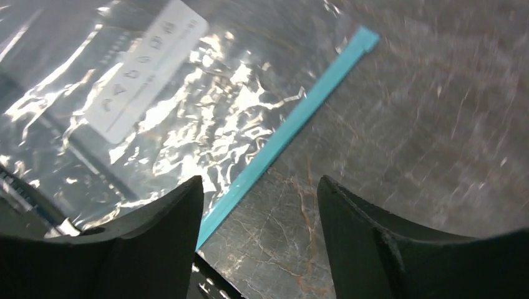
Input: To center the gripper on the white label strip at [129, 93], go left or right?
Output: Left for the white label strip at [129, 93].
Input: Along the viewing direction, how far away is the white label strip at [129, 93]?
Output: Around 219 mm.
